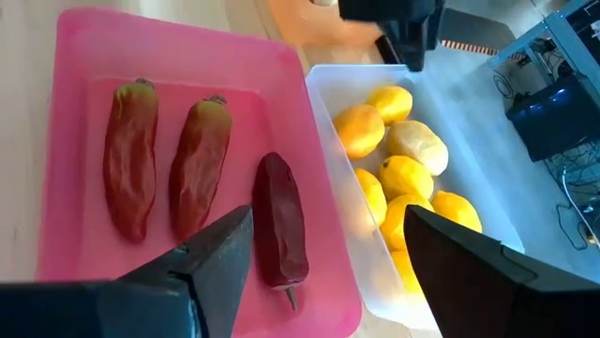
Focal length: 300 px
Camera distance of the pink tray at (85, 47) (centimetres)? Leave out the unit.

23

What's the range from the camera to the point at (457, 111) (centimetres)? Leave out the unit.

217

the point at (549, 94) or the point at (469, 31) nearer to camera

point at (549, 94)

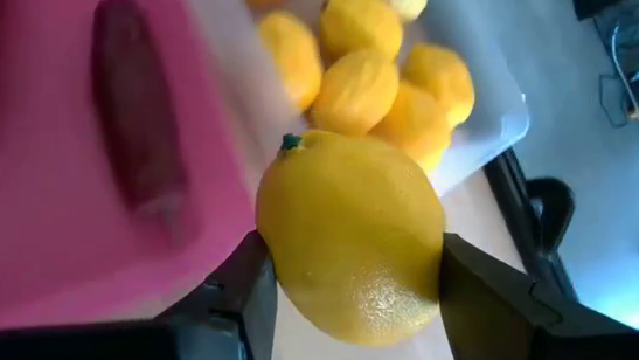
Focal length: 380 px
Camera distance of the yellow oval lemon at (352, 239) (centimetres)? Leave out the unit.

9

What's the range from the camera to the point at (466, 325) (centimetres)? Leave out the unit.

9

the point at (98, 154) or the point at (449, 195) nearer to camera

point at (98, 154)

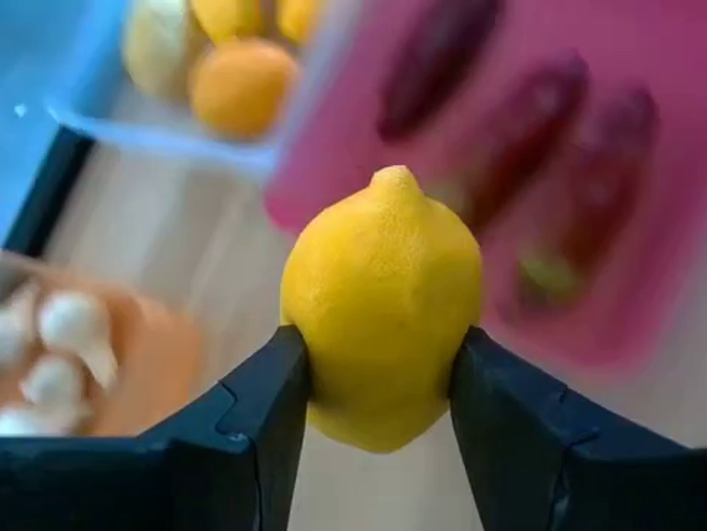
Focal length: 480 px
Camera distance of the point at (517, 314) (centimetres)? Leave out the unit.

26

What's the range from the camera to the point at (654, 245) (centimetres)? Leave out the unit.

25

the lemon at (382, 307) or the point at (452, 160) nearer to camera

lemon at (382, 307)

